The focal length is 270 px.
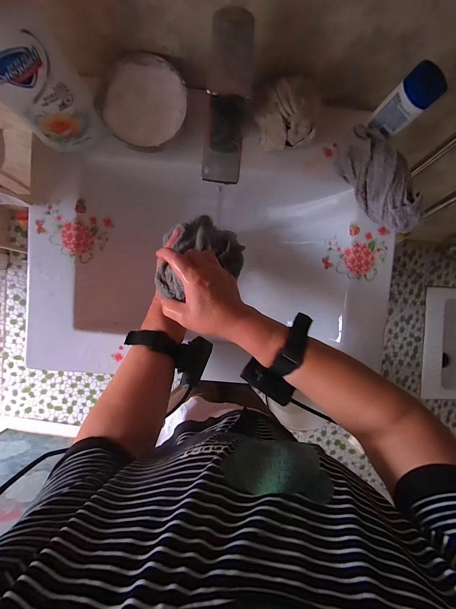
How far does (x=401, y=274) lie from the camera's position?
4.391 feet

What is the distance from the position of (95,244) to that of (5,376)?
3.775 ft

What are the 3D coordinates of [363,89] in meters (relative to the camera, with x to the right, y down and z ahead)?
(0.205, -0.326, 0.414)

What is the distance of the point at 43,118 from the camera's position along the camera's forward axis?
0.339m

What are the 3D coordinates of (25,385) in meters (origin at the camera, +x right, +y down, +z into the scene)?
(-0.908, 0.364, 1.225)

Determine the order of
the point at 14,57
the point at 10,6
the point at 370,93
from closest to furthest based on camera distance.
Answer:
the point at 10,6 → the point at 14,57 → the point at 370,93

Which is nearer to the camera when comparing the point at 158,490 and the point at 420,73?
the point at 158,490

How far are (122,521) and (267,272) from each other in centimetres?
45.2

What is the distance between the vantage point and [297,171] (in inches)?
18.65

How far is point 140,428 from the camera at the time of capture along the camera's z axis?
32.0cm

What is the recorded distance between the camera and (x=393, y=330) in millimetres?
1361

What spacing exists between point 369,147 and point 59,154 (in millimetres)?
465

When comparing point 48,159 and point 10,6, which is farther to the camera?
point 48,159

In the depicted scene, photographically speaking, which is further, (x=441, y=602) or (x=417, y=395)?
(x=417, y=395)

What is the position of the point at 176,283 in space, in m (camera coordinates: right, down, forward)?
(-0.067, -0.027, 0.352)

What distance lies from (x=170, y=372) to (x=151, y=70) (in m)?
0.434

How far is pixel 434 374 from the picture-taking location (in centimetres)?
139.8

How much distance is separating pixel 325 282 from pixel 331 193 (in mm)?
153

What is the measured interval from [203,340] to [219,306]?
93mm

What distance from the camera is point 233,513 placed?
0.186 m

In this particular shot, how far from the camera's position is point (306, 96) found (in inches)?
14.72

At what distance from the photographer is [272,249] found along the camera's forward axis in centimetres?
54.3

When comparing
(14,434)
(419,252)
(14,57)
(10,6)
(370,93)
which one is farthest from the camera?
(419,252)
